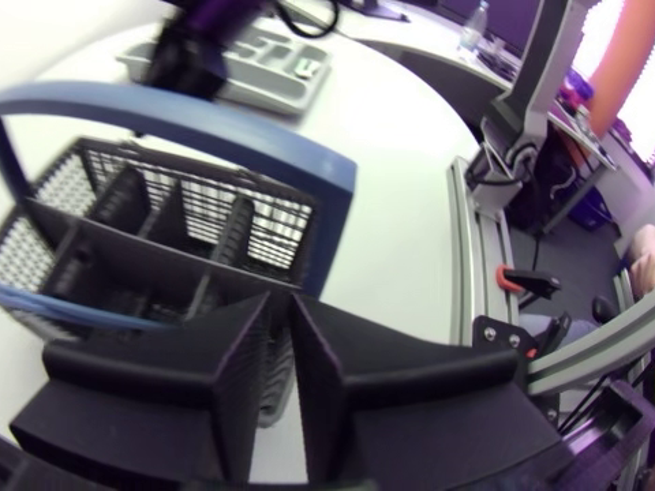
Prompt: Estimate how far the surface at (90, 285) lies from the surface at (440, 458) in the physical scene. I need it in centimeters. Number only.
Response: 24.1

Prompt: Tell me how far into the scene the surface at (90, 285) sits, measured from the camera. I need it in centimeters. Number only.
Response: 18.0

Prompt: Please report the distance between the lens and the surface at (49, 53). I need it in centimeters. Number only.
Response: 38.9

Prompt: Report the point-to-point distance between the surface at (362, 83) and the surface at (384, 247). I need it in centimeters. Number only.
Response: 41.3

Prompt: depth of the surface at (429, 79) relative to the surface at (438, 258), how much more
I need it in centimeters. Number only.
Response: 144.5

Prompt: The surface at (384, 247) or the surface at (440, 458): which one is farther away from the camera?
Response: surface at (384, 247)

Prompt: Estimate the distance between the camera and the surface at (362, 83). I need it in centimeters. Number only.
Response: 59.1

